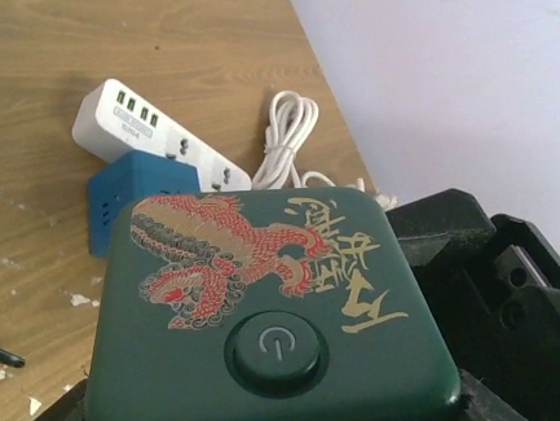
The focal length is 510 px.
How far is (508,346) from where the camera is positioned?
0.140 metres

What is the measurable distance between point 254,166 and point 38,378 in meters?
0.307

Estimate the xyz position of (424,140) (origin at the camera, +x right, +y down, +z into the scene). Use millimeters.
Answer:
(218, -105, 770)

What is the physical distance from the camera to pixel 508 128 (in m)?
0.710

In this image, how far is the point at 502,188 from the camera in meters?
0.734

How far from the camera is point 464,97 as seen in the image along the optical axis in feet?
2.386

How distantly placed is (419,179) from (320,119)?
20.1cm

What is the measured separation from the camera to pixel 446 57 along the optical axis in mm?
725

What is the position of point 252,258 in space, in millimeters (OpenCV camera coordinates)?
(-5, 9, 90)

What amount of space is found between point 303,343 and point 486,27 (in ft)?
2.379

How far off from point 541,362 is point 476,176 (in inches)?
26.07

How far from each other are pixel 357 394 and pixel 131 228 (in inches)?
2.00

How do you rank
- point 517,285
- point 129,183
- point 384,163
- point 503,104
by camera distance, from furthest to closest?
point 384,163, point 503,104, point 129,183, point 517,285

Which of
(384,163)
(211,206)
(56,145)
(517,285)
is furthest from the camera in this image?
(384,163)

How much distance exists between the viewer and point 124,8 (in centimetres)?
46.2

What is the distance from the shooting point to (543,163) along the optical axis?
70.0cm

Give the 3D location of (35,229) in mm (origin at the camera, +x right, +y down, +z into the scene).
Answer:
(-157, 13, 322)

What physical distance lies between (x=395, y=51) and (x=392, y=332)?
0.739 m

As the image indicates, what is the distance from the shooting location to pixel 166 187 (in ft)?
1.128

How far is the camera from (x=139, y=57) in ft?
1.487

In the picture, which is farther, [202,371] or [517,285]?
[517,285]

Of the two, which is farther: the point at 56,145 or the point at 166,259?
the point at 56,145

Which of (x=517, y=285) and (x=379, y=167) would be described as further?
(x=379, y=167)
